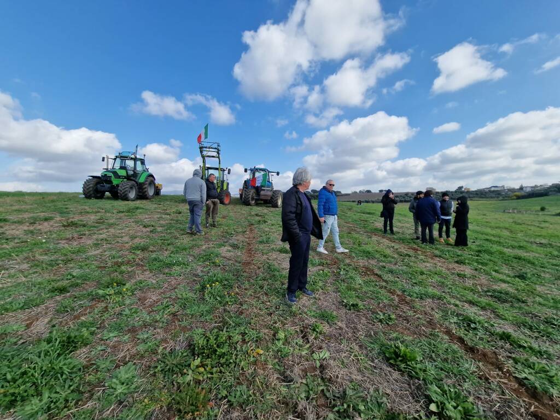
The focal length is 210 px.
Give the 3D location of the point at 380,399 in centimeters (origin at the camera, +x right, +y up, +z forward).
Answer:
(93, -175, 193)

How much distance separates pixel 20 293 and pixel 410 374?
5516 mm

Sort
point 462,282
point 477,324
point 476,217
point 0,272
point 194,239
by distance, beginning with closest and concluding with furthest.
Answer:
point 477,324, point 0,272, point 462,282, point 194,239, point 476,217

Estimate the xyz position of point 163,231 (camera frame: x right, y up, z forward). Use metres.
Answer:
(-4.21, -0.78, 7.59)

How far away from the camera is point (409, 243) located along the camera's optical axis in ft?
27.3

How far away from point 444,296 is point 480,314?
1.79ft

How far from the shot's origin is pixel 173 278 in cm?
410

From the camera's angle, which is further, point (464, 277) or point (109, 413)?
point (464, 277)

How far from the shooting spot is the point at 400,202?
39.1m

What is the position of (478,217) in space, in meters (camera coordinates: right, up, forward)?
(18.65, -0.75, 19.70)

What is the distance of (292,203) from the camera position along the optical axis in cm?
345

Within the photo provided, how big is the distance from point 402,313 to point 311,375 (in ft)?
6.72

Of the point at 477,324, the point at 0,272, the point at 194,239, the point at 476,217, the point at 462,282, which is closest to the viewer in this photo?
the point at 477,324

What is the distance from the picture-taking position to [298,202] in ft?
11.5

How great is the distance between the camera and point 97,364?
212 centimetres

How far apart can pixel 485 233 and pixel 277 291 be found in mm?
13708

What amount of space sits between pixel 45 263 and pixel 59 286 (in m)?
1.58

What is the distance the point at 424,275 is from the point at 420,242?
4.00 meters

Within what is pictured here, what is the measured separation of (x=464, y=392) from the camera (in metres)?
2.03

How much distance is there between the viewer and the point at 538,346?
2.69 meters

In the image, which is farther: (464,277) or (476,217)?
(476,217)

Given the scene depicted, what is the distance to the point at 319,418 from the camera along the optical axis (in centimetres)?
179

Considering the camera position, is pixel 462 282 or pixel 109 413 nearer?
pixel 109 413
